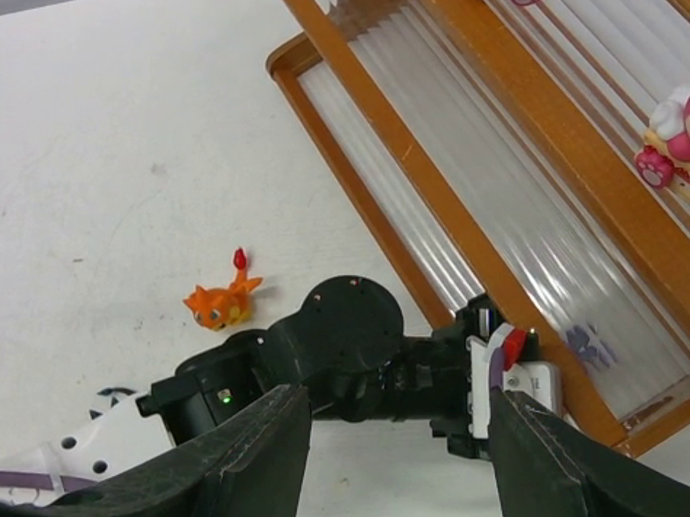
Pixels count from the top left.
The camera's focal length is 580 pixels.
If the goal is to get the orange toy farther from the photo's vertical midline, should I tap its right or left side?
Right
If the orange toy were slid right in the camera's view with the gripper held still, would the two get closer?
Yes
